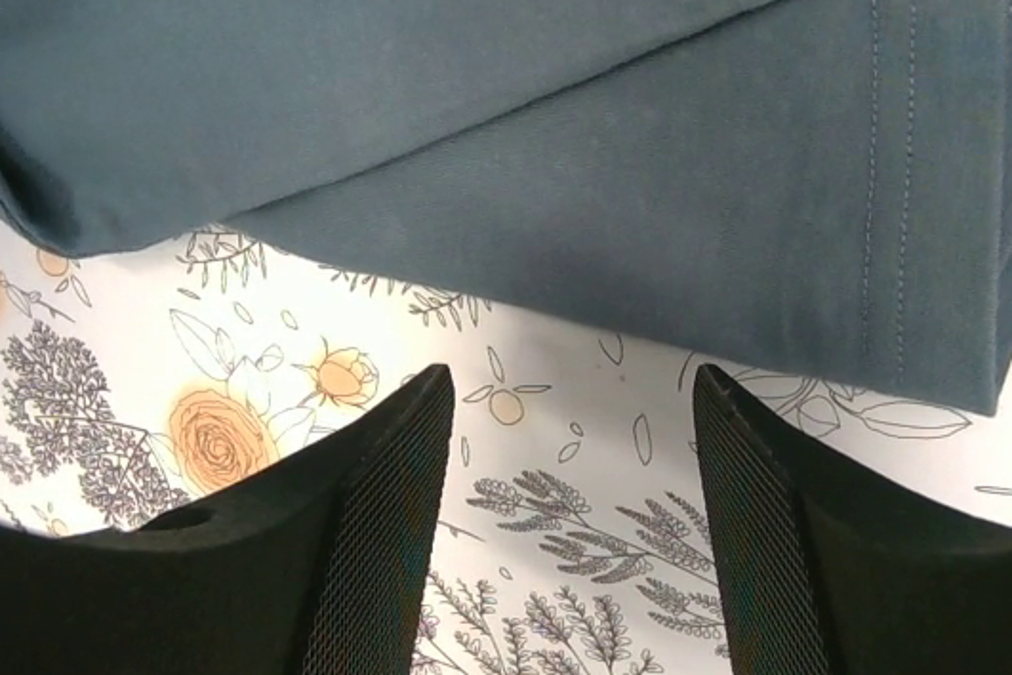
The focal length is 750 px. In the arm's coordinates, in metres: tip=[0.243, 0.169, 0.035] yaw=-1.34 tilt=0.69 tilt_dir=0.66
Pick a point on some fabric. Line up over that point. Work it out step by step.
Fabric: at (265, 23)
Going straight down, the gripper lands at: (606, 344)
Error right in the image ≈ -0.080 m
Error up in the image ≈ 0.071 m
Image right, in the arm's axes = (cos(yaw), sin(yaw)) = (cos(-1.34), sin(-1.34)) = (0.229, -0.973)
Image up, in the arm's axes = (-sin(yaw), cos(yaw)) = (0.973, 0.229)
Move = error right · image right + error up · image up = -0.080 · (0.229, -0.973) + 0.071 · (0.973, 0.229) = (0.051, 0.094) m
New position = tip + move = (0.243, 0.169) + (0.051, 0.094) = (0.294, 0.263) m
Distance to move = √(0.051² + 0.094²) = 0.107 m
Already lined up (within 0.02 m)? 0.107 ≥ 0.02, so no
